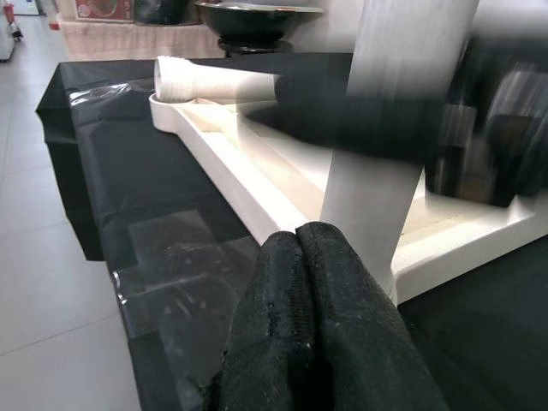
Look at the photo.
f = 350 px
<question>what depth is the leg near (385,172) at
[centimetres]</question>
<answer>11.9 cm</answer>
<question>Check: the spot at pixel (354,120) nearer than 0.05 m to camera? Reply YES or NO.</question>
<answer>NO</answer>
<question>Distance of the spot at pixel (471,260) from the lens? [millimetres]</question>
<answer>221 mm</answer>
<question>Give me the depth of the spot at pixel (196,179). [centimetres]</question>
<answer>29.7 cm</answer>
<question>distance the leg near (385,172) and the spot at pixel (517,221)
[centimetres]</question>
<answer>16.8 cm</answer>
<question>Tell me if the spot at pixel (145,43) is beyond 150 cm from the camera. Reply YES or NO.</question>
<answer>NO</answer>
